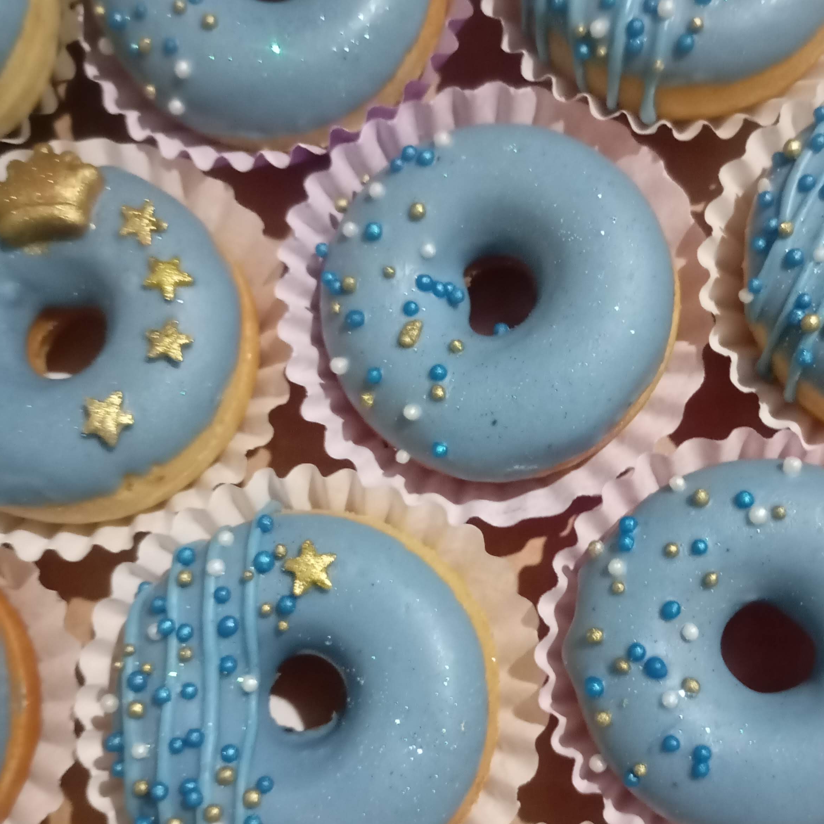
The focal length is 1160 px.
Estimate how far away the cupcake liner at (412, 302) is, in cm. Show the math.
Endpoints: (490, 83), (490, 524)
Real span ≈ 8.7 cm
Span in the image = 524 − 83 = 441 px
Distance = focal length × real span / span in the image = 1160 × 8.7 / 441 = 22.9 cm
